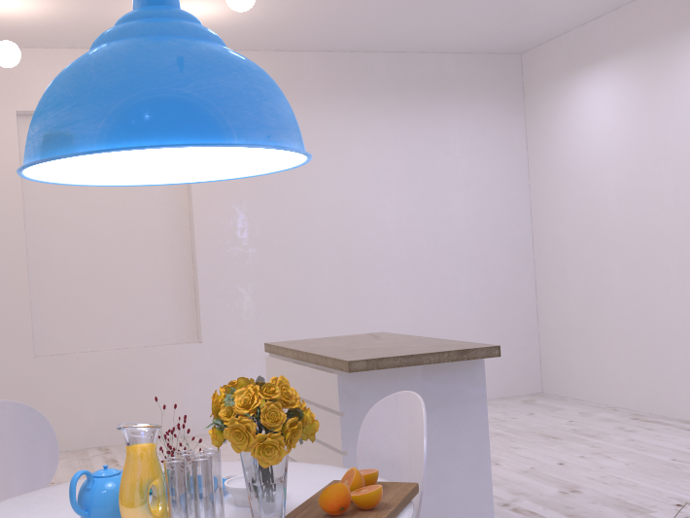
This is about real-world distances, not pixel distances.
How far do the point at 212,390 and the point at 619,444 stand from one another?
293 cm

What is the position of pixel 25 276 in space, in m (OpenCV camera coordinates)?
(-2.29, 0.12, 6.05)

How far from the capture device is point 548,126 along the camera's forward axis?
728 cm

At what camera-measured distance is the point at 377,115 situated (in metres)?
7.09

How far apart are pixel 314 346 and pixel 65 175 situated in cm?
229

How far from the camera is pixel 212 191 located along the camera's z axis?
6.57 meters

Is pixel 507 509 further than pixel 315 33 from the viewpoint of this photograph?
No

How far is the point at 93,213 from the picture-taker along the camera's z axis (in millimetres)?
6374

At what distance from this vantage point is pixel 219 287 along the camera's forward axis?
6559mm

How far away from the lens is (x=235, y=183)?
664cm

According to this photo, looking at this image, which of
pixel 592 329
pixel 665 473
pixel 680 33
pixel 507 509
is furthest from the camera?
pixel 592 329

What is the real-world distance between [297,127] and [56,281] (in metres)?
5.07

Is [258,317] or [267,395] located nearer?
[267,395]

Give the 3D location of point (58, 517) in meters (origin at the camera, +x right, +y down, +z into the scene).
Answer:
(-0.70, 0.64, 2.06)

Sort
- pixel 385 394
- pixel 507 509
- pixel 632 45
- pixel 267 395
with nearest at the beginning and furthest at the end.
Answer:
pixel 267 395 → pixel 385 394 → pixel 507 509 → pixel 632 45

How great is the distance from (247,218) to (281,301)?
705 mm

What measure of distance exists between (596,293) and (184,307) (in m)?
3.19

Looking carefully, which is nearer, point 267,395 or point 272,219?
point 267,395

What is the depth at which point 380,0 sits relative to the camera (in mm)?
5747

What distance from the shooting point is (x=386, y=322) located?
23.1ft

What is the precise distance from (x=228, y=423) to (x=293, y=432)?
139 millimetres

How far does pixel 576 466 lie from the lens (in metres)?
4.86

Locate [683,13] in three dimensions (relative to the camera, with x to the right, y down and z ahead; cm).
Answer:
(220, -160, 584)
